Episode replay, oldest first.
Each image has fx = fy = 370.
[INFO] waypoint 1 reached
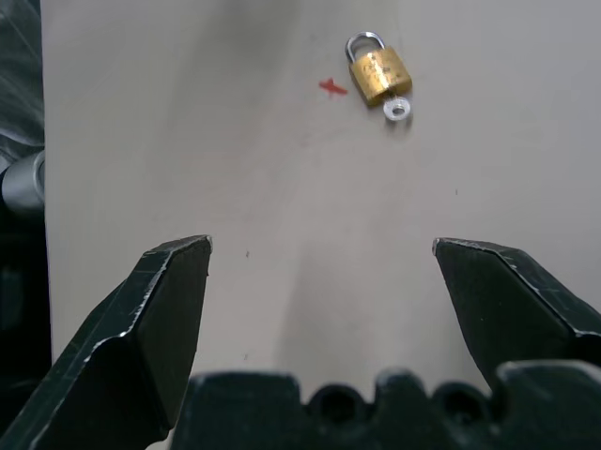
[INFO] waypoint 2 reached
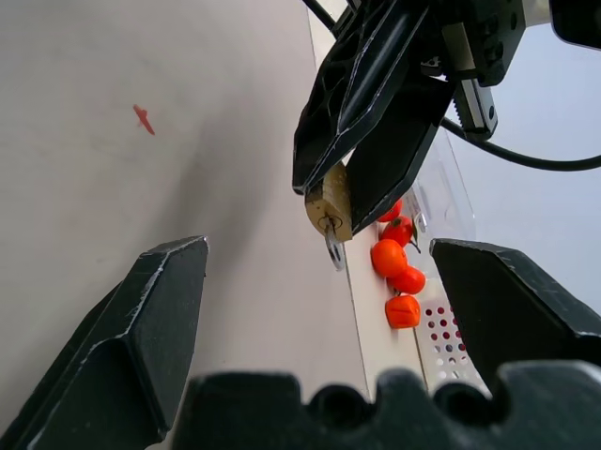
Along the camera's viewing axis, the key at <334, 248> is 122mm out.
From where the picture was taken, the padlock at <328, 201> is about 105mm away.
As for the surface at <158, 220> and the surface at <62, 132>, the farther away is the surface at <158, 220>.
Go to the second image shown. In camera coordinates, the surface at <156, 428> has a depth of 67mm.
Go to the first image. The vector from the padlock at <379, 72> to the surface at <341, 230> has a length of 73mm.
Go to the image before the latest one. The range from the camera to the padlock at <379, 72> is 164mm.
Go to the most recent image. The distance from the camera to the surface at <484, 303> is 79mm.
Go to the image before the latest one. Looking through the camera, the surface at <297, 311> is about 149mm away.
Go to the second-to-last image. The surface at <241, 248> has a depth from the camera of 163mm.
